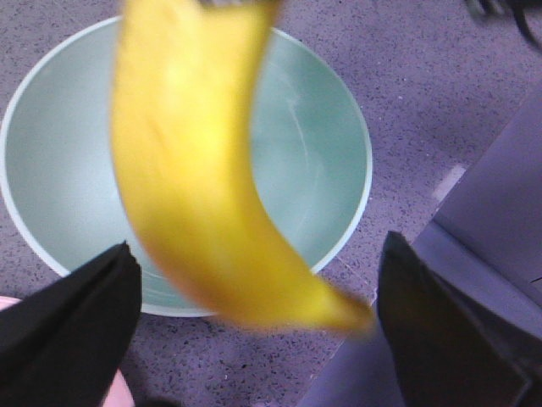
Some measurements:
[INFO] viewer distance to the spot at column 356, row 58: 16.4 inches
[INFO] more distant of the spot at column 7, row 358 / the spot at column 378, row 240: The spot at column 378, row 240
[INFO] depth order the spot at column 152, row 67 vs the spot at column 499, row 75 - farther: The spot at column 499, row 75
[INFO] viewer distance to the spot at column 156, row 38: 3.8 inches
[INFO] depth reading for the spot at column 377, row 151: 14.2 inches
